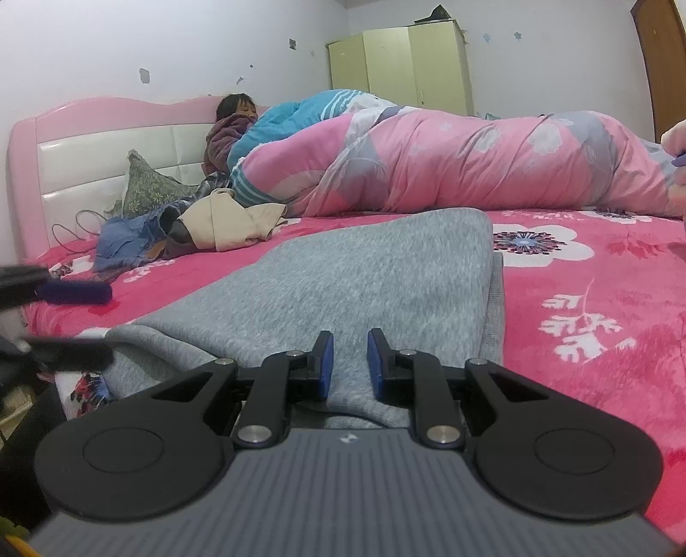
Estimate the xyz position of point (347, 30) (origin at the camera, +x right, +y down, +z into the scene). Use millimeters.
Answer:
(-32, -2220, 2393)

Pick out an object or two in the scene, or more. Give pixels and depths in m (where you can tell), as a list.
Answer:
- pink flowered bedspread [578,300]: 0.249 m
- pale wardrobe [398,64]: 1.979 m
- pink headboard [86,142]
- person [236,112]: 1.287 m
- long pink quilt [450,163]: 0.655 m

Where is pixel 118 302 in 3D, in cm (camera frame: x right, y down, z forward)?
(-29.0, 4.2, 32.6)

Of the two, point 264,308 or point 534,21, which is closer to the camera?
point 264,308

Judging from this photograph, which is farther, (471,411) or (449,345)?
(449,345)

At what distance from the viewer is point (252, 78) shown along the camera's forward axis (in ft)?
5.32

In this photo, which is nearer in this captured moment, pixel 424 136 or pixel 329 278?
pixel 329 278

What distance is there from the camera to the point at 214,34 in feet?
4.28

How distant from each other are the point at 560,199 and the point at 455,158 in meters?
0.28

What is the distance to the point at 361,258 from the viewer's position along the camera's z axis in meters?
0.21

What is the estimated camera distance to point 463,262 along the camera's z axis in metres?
0.19

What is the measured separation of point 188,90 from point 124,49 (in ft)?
1.41

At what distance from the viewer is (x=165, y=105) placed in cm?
112.6

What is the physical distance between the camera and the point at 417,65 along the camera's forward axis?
194.3 cm

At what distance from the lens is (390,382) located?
90 mm

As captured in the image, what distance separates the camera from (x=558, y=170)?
60.0 cm

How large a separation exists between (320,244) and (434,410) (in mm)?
207

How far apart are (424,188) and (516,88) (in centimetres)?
210.3
